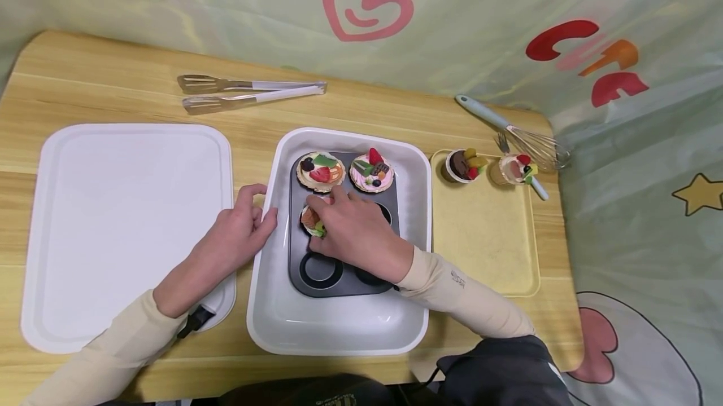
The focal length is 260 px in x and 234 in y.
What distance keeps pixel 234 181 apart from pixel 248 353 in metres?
0.286

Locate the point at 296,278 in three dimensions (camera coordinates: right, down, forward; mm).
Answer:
(-90, 125, 395)

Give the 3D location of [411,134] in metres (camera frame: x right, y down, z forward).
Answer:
(0.110, -0.153, 0.533)

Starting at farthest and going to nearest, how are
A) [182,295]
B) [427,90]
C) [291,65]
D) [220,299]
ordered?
[427,90] > [291,65] > [220,299] > [182,295]

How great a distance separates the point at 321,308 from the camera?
1.366 feet

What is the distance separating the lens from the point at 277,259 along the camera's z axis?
410 mm

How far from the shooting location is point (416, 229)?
45.9 centimetres

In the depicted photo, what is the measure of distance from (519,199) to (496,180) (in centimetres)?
6.5

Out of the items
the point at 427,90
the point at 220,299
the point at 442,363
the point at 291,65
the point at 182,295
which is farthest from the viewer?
the point at 427,90

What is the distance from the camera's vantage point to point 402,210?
479mm

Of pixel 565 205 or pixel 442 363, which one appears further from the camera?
pixel 565 205

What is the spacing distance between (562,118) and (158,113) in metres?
0.794

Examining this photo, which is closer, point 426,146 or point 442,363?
point 442,363

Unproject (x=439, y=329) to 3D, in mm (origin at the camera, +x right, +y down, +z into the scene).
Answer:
(142, 242, 454)

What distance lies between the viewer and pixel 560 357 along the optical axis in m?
0.506

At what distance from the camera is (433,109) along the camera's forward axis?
55.5 cm

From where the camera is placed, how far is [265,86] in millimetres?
461

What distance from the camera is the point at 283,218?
1.406 ft

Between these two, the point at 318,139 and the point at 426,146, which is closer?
the point at 318,139

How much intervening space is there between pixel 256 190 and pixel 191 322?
20.5 cm

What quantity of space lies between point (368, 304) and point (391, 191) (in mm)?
213

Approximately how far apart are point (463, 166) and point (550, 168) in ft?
0.830

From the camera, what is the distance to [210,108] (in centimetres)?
44.5
